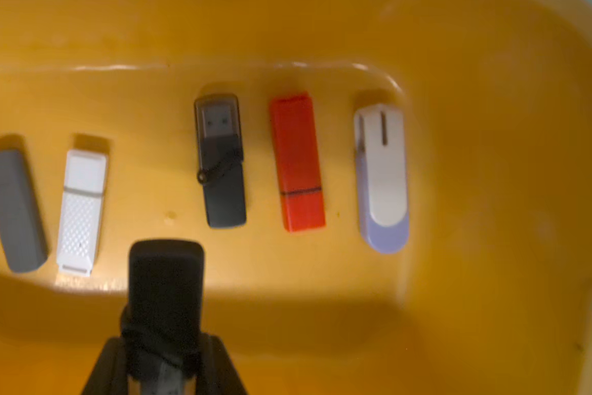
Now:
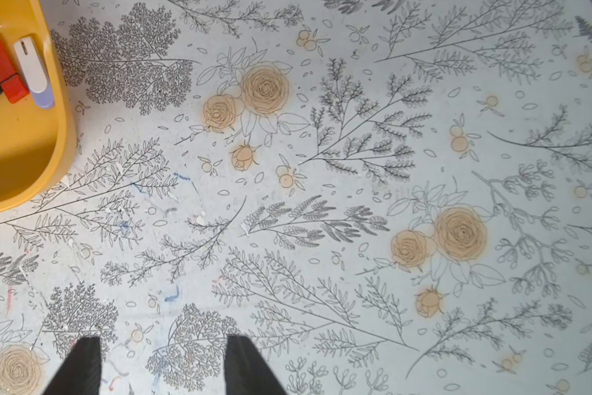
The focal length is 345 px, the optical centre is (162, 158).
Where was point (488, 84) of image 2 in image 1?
out of view
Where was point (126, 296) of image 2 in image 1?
out of view
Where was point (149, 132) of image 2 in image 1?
hidden
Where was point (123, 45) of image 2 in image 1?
hidden
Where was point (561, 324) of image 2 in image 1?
out of view
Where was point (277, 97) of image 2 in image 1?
out of view
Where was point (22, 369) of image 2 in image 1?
out of view
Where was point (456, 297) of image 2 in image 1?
out of view
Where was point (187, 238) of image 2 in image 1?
out of view
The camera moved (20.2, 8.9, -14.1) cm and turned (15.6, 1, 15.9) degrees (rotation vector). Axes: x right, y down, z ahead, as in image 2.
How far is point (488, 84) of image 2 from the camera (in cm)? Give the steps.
Match in image 1: out of view, so can't triangulate
Estimated depth ~ 27.8 cm
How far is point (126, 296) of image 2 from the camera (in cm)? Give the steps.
Match in image 1: out of view, so can't triangulate
Estimated depth ~ 27.5 cm
